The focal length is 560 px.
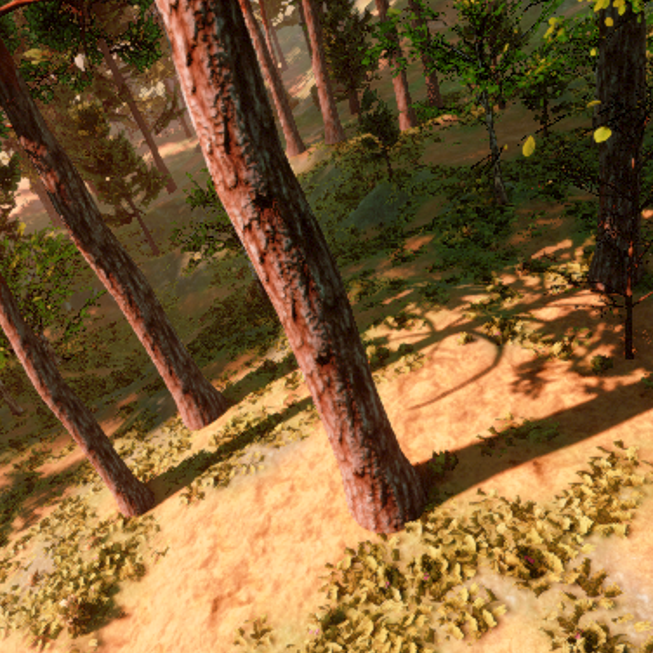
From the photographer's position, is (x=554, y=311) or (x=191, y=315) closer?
(x=554, y=311)

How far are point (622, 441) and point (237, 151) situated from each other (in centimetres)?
847

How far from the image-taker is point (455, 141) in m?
29.4

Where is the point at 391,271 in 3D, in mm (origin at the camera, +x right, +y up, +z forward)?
(2194, 1735, 19613)

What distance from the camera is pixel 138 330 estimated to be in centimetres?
1434

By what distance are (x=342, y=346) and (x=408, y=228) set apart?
15.4 metres

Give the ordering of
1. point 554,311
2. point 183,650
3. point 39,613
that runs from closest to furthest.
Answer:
point 183,650
point 39,613
point 554,311

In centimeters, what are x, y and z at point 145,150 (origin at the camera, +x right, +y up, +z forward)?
(-2042, 1916, 6487)

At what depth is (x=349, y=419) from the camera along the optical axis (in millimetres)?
9143

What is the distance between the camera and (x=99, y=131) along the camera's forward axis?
102 ft

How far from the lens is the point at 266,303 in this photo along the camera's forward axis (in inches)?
910

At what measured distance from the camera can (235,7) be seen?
6.83m

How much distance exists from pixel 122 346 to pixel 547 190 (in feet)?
69.7

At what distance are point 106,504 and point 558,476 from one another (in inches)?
442

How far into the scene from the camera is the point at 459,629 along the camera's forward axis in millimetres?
8201

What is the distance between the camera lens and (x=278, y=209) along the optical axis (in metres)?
7.58

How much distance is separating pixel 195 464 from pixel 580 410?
9282 millimetres

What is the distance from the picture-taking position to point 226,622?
31.8ft

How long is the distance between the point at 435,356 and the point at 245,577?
7160 millimetres

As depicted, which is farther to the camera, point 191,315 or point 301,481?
point 191,315

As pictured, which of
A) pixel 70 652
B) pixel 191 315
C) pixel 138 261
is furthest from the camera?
pixel 138 261

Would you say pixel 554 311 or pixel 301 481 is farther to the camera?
pixel 554 311

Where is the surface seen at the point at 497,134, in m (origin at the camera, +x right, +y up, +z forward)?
(8.16, 8.96, 28.68)
